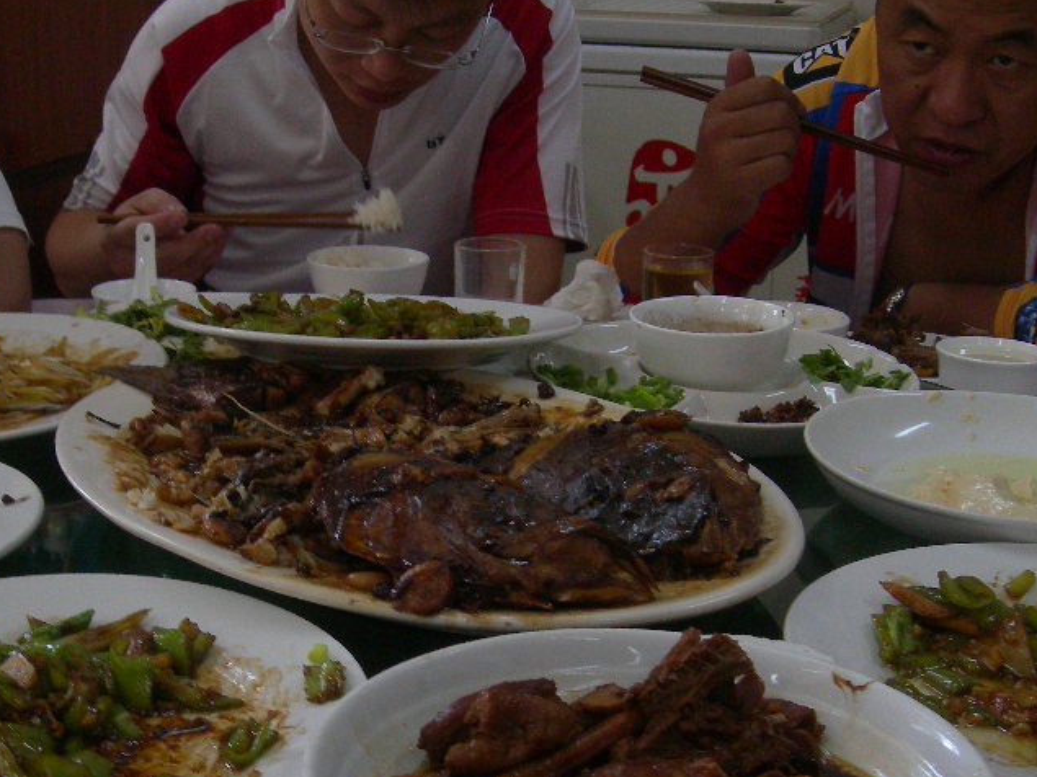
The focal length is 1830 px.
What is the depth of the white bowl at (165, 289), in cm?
142.5
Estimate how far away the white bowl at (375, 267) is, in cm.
148.4
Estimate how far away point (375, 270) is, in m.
1.46
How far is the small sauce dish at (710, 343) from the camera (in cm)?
119.9
